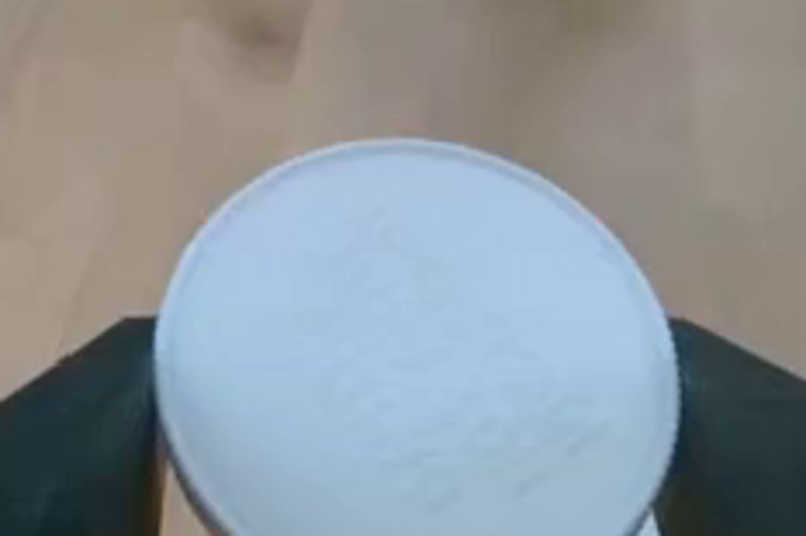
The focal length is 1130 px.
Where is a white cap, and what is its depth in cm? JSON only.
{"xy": [409, 344], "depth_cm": 9.6}
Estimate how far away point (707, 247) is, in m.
0.352
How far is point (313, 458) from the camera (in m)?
0.090
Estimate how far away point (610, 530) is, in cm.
8.6
